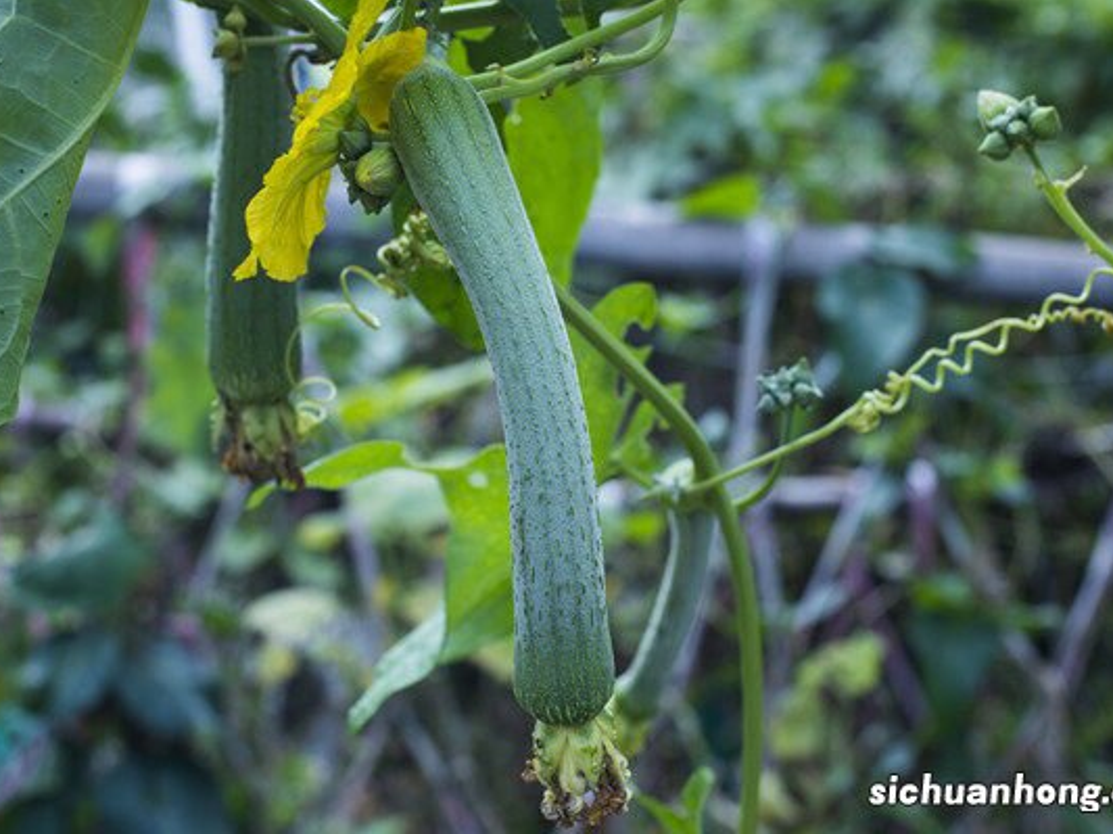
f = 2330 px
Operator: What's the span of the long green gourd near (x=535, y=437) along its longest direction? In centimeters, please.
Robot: 25.6 cm.
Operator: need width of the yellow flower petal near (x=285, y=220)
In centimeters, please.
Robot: 2.7 cm.
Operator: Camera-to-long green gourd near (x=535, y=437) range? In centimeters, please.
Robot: 77.0 cm.
